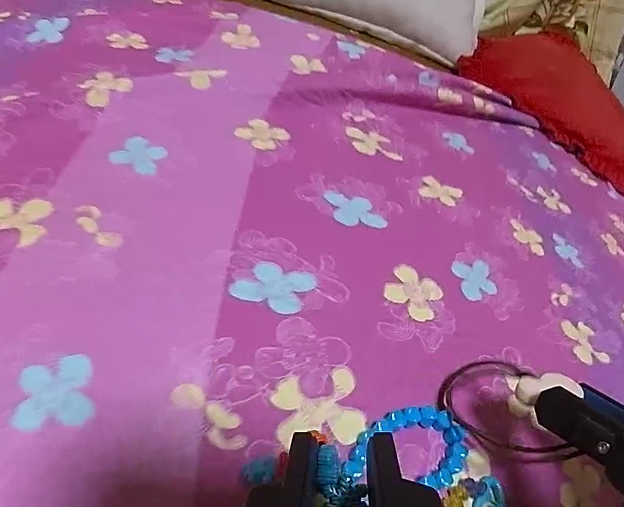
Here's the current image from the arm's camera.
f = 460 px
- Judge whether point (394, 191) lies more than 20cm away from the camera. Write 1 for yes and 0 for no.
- 1
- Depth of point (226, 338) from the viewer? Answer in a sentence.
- In this image, the depth of point (226, 338) is roughly 20.9cm.
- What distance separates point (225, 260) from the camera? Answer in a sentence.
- Point (225, 260) appears at a camera distance of 24.1cm.
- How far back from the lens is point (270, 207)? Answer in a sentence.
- The photo places point (270, 207) at a depth of 28.1cm.
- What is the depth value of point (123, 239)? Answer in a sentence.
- Relative to the camera, point (123, 239) sits at a depth of 22.9cm.
